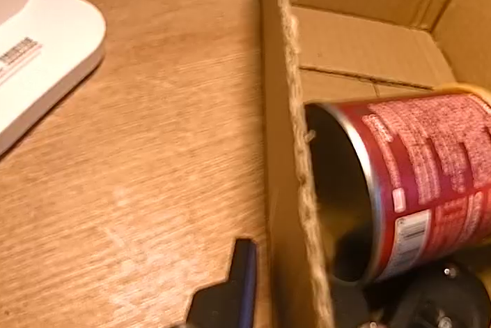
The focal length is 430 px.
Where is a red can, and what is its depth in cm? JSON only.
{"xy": [416, 179], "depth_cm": 10.0}
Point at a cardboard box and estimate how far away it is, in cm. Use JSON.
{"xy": [373, 3], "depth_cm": 23.4}
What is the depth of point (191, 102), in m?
0.172
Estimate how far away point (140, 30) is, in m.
0.193
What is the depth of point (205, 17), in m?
0.212
